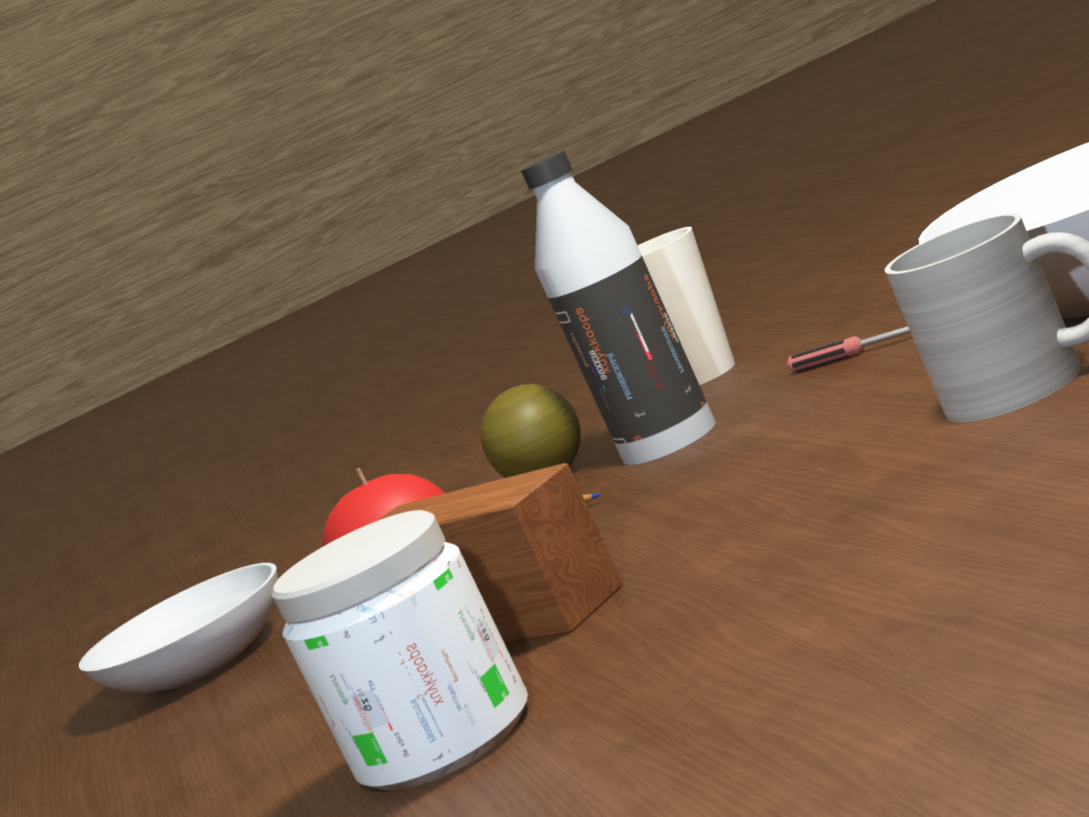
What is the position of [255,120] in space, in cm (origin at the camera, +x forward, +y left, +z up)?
(351.4, 56.4, 56.3)

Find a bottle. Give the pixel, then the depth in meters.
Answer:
(613, 319), 1.107 meters

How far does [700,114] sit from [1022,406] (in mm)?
2947

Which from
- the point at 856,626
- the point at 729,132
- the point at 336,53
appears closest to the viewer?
the point at 856,626

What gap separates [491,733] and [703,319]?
0.557 m

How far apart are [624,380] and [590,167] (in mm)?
2643

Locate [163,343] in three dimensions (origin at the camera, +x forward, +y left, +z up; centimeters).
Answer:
(348.8, 73.8, 12.6)

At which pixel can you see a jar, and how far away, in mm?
[399,652], 748 mm

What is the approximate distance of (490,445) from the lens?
1175mm

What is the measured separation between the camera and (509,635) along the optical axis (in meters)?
0.897

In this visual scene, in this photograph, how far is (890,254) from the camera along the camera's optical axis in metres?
1.422

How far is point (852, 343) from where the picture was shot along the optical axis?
1147 millimetres

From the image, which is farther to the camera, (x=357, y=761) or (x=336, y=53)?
(x=336, y=53)

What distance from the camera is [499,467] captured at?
118.0 cm

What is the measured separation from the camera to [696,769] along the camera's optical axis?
2.157 ft

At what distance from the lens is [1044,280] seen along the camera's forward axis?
0.905 meters

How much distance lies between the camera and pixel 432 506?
3.068ft

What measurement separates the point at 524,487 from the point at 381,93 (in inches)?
110.16

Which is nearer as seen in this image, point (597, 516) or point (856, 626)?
point (856, 626)
